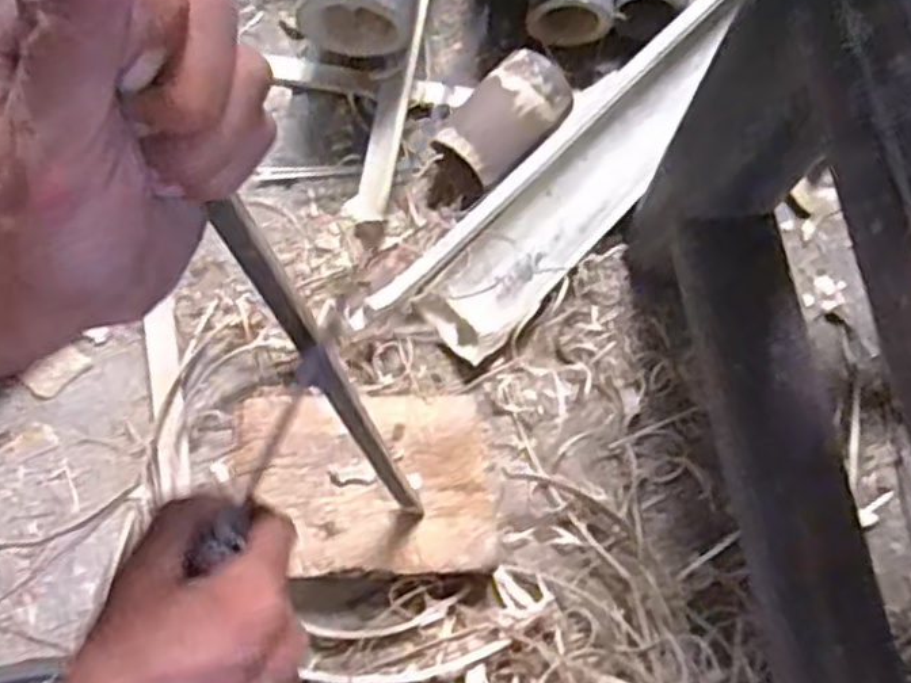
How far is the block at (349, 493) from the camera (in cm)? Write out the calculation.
Opposite edges: (232, 468), (494, 468)
Real size ≈ 17.3 cm
Size in pixels = 494 - 232 = 262 px
Focal length ≈ 920 px
Distance = focal length · real size / size in pixels = 920 · 17.3 / 262 = 60.7 cm
